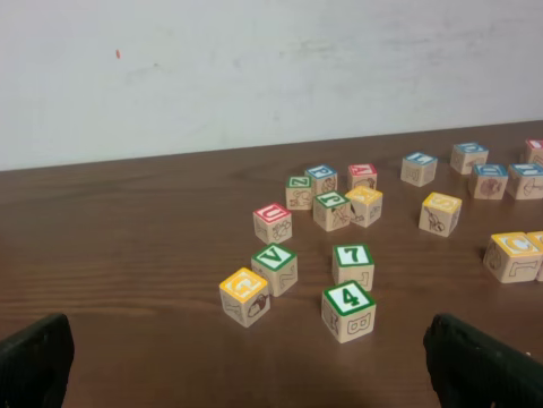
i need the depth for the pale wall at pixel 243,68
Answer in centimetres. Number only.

55.6

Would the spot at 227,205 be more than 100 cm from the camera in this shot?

No

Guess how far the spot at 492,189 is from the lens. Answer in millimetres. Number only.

428

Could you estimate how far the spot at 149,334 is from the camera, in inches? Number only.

11.7

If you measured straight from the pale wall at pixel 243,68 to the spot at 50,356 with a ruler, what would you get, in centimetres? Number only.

53.1

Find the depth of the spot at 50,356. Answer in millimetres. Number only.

83

